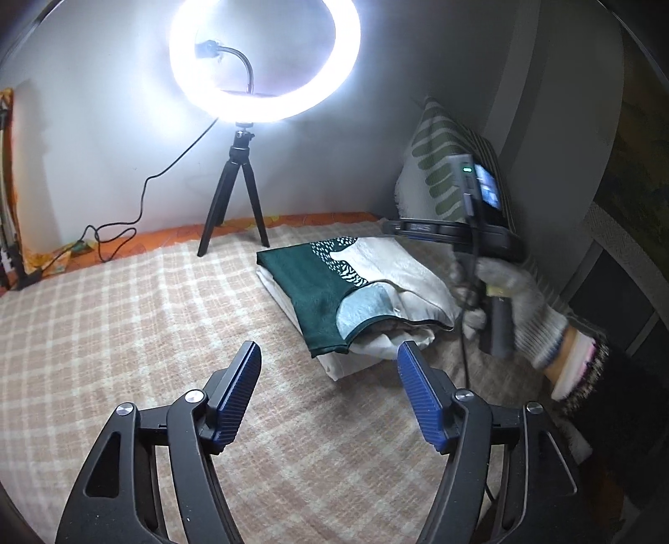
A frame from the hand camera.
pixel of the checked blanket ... <126, 335>
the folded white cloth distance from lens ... 0.262 m.
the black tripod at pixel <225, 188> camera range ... 0.366 m.
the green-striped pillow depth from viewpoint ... 0.626 m.
